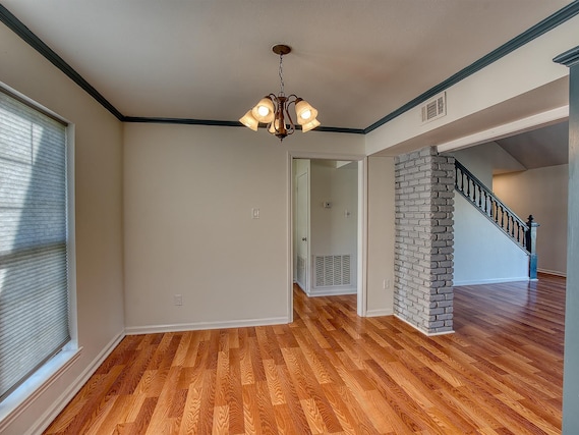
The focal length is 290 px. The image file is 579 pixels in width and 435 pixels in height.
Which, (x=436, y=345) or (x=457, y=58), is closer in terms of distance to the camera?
(x=457, y=58)

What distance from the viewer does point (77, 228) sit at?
223cm

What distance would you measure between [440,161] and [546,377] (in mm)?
2080

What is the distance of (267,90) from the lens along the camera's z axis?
2.45 metres

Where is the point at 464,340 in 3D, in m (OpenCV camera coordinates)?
(1.80, 1.26, 2.99)

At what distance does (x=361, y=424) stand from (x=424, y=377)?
2.65 feet

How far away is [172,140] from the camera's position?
323 centimetres

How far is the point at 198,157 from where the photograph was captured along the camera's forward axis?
3277 mm

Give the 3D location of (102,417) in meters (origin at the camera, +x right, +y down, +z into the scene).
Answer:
(-1.22, 1.30, 1.92)

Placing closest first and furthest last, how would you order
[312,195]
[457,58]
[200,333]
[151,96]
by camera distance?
[457,58] → [151,96] → [200,333] → [312,195]

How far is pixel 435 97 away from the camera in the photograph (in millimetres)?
2378

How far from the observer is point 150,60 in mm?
2006

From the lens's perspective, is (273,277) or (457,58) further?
(273,277)

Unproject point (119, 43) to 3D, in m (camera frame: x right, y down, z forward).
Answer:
(-1.04, -1.07, 1.81)

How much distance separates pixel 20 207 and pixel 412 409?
2.75 meters

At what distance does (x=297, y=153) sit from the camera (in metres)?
3.45

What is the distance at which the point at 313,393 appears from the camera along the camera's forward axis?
214 centimetres

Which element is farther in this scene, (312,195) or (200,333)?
(312,195)

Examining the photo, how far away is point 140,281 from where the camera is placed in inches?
127

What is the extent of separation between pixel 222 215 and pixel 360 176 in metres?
1.77

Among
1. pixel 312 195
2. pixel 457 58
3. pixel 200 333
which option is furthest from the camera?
pixel 312 195

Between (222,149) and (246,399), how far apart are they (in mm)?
2445

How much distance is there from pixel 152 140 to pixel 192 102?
31.3 inches
